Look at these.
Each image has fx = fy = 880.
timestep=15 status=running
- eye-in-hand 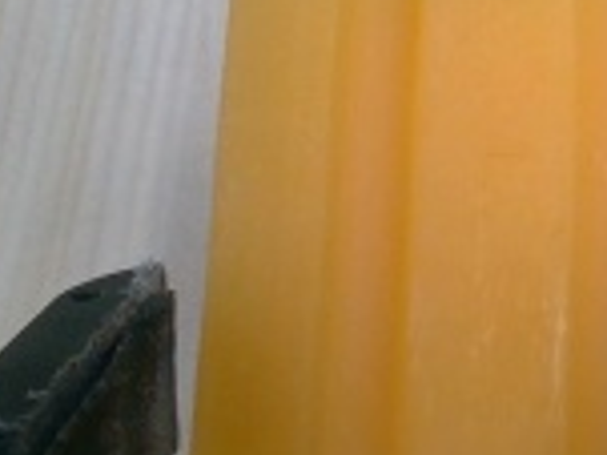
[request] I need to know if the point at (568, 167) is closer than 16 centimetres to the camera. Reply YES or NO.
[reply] YES
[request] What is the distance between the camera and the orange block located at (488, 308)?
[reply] 10.1 centimetres
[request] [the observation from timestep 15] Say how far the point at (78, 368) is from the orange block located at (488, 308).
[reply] 4.8 centimetres
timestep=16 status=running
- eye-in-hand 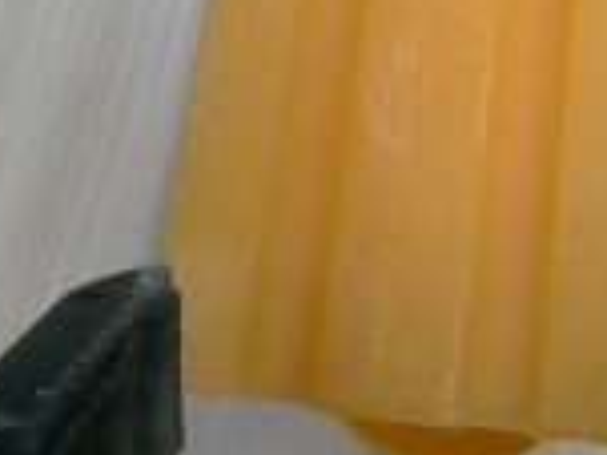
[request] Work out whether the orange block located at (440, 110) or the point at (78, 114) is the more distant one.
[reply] the point at (78, 114)
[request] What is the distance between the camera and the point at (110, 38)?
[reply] 23.9 centimetres
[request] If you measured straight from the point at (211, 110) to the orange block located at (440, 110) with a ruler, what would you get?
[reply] 3.3 centimetres
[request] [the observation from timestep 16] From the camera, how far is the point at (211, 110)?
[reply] 12.9 centimetres
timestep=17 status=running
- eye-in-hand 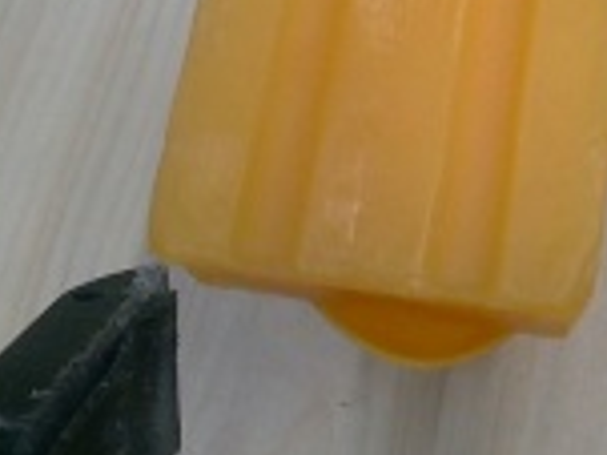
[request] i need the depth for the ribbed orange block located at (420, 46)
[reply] 13.5 centimetres
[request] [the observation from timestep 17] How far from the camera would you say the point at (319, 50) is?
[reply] 13.9 centimetres
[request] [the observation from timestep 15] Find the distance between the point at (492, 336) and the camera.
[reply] 10.0 centimetres
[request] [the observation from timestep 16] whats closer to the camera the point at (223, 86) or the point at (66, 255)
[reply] the point at (223, 86)
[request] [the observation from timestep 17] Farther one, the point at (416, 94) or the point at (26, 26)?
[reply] the point at (26, 26)
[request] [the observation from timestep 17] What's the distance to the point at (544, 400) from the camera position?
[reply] 20.2 centimetres
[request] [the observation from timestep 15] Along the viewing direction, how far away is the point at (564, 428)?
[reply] 9.7 centimetres
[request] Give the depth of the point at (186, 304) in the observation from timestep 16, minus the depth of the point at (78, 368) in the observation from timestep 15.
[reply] 4.8 centimetres
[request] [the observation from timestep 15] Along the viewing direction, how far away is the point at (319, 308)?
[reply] 10.5 centimetres
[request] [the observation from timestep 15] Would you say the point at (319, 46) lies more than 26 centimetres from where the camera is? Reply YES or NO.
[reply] NO
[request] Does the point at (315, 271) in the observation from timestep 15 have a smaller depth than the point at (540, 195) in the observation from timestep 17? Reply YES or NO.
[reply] YES
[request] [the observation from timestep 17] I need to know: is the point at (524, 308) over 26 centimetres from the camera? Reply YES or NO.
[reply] NO
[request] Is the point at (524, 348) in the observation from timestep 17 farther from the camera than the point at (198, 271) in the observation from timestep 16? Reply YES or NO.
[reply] YES
